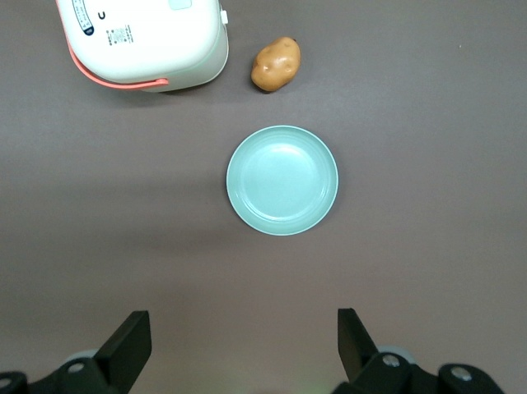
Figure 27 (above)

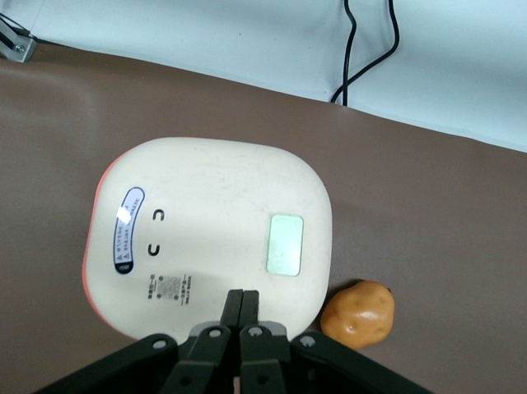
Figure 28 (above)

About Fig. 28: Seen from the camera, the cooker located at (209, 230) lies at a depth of 24.5 centimeters.
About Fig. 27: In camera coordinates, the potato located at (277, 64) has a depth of 49.8 centimeters.
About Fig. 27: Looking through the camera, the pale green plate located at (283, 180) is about 57.5 centimeters away.
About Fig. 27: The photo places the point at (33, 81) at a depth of 55.3 centimeters.
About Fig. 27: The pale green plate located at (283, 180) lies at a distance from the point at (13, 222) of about 51.8 centimeters.
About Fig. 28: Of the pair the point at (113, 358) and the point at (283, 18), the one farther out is the point at (283, 18).
